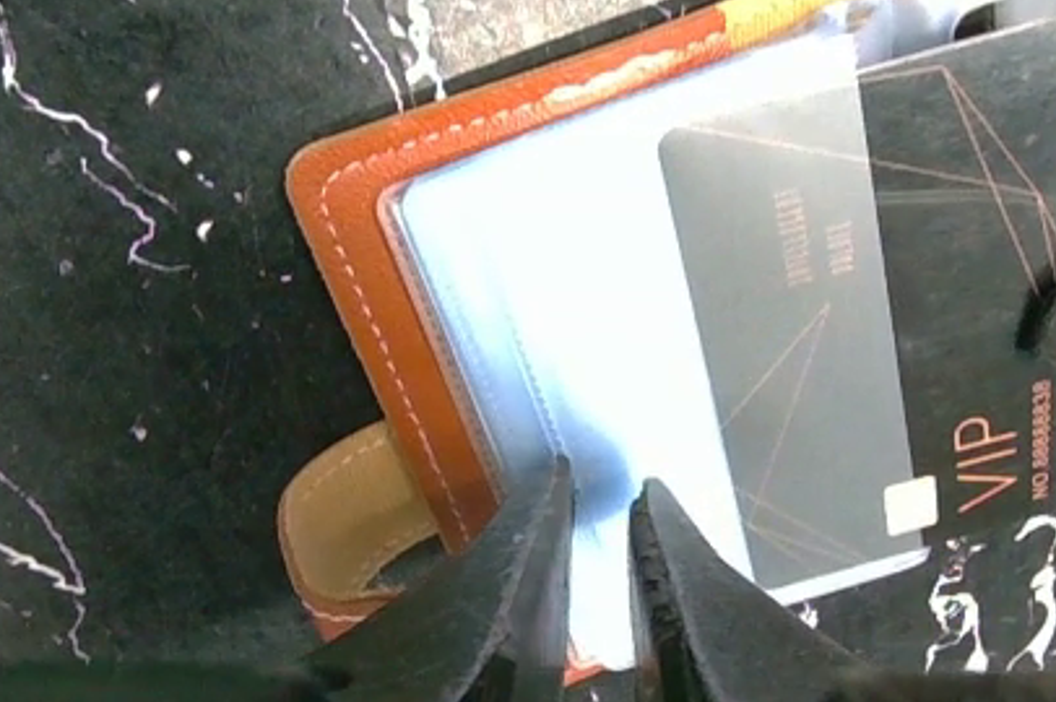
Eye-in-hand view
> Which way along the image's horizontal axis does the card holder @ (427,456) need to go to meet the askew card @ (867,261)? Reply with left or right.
right
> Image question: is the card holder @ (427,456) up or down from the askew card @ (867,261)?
down
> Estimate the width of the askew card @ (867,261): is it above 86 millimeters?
no
